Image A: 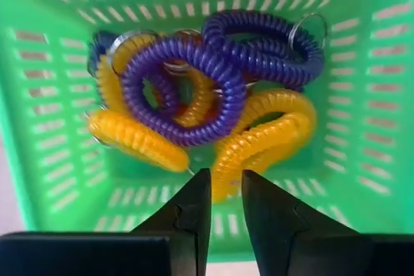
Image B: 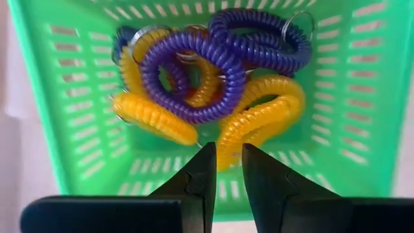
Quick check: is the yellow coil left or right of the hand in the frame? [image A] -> left
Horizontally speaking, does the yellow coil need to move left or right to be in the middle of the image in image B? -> right
